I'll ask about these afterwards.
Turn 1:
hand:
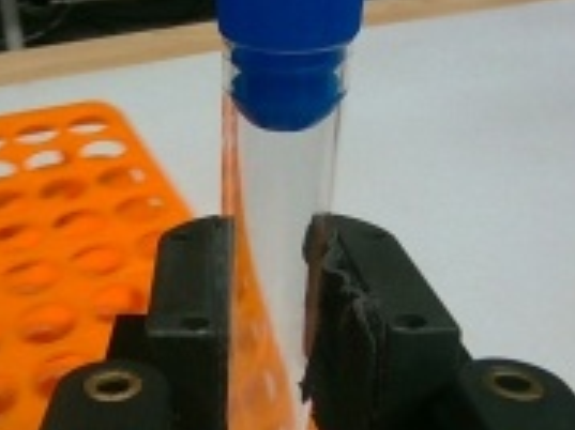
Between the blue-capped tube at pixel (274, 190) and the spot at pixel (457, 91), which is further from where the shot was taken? spot at pixel (457, 91)
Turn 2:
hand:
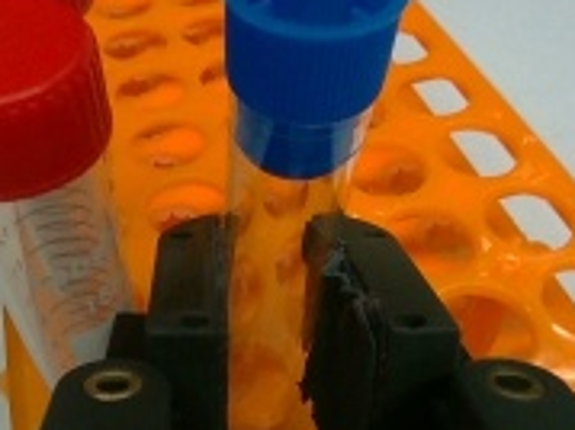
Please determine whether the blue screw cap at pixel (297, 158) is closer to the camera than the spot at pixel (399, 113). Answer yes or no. yes
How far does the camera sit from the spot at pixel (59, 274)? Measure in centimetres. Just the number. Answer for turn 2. 6.7
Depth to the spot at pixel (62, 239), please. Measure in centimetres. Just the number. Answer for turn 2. 6.6
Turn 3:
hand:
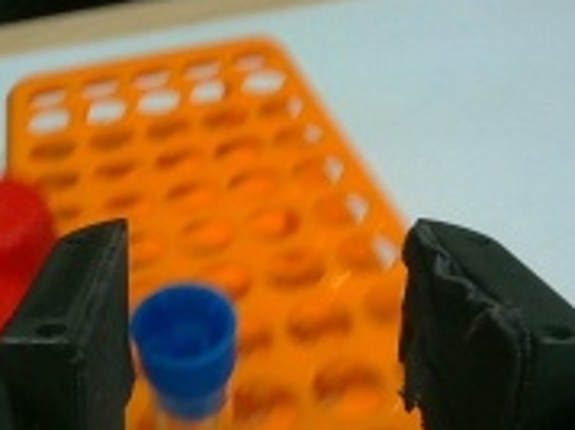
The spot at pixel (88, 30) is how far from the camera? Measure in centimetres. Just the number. 48.9
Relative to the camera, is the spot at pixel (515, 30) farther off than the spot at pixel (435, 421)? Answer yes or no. yes
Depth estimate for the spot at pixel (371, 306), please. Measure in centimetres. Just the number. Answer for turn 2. 8.0
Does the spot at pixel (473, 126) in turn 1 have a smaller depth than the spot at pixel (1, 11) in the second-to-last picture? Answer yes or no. no
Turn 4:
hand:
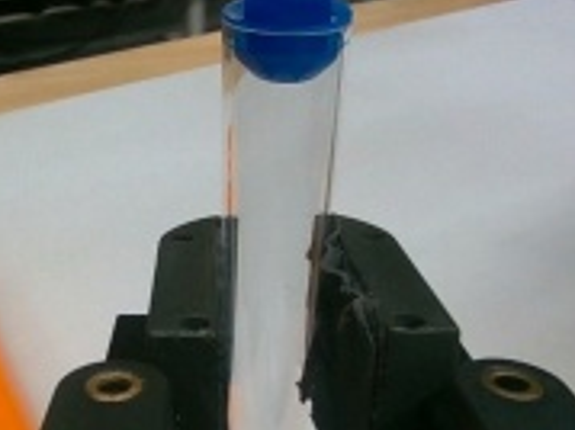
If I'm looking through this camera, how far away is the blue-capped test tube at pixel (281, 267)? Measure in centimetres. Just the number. 7.9
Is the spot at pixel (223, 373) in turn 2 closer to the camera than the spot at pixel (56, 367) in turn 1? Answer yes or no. yes
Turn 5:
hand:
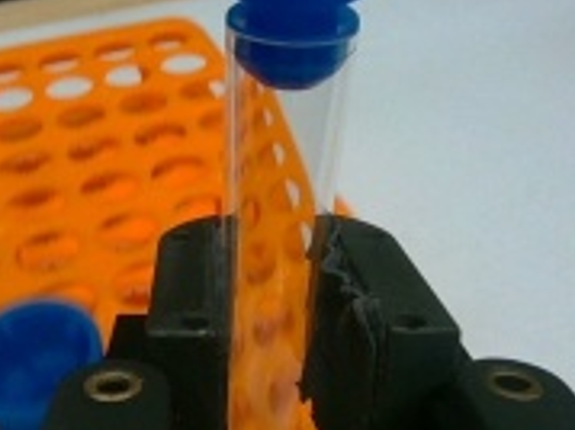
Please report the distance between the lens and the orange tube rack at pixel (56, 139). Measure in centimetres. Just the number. 23.1
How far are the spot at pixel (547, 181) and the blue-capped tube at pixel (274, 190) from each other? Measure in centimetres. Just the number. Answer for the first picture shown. 33.8
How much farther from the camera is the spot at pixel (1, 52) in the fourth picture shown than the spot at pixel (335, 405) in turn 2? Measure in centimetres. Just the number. 187.7
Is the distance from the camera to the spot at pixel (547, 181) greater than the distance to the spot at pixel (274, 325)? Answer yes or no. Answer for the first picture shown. yes
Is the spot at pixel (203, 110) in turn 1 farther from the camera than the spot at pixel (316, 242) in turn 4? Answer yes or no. yes
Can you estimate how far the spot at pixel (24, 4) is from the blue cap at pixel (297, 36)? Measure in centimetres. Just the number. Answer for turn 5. 46.0
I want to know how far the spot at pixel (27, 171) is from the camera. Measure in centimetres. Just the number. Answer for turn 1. 26.4
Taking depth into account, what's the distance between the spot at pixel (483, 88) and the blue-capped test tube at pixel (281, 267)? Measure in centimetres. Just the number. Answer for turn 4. 44.8
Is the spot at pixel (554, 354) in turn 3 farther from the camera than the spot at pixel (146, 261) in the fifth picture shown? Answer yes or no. no
